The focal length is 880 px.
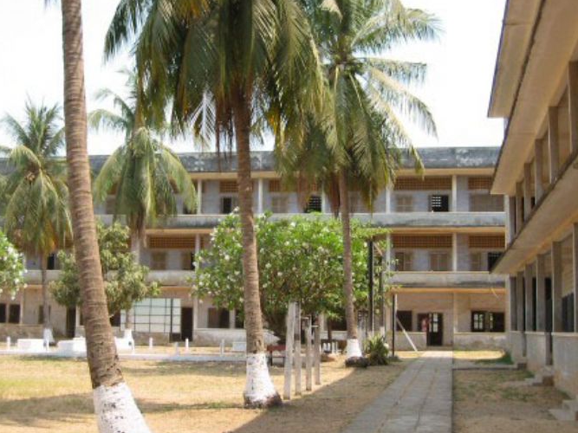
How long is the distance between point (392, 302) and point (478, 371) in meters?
12.8

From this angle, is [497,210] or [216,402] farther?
[497,210]

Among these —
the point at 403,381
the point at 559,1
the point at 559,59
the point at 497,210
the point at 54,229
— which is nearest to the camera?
the point at 559,1

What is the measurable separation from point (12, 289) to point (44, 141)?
768 cm

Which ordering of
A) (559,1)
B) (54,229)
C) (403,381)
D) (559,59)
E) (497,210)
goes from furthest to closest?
(497,210), (54,229), (403,381), (559,59), (559,1)

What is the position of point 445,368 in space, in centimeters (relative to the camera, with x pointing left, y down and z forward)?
(-466, 452, 2627)

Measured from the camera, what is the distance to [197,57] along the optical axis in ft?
45.1

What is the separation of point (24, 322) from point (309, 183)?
31.4m

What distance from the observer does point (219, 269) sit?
1232 inches

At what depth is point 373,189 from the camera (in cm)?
2661

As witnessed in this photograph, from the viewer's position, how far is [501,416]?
13.8m

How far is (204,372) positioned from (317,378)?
6.97 meters

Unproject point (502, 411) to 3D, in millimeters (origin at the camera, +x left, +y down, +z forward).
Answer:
(-3480, 3191, 14451)

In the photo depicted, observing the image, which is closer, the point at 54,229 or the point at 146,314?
the point at 54,229

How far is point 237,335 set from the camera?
45.8 m

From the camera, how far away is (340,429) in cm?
1203

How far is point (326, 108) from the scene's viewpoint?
16.5m

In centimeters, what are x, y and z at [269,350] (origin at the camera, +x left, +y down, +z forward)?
(58, 407, 2680)

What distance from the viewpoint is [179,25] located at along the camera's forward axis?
14.4 m

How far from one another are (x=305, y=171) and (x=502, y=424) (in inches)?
495

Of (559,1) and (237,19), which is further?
(237,19)

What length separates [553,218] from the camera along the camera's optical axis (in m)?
15.3

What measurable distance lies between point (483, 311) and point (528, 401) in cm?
3034
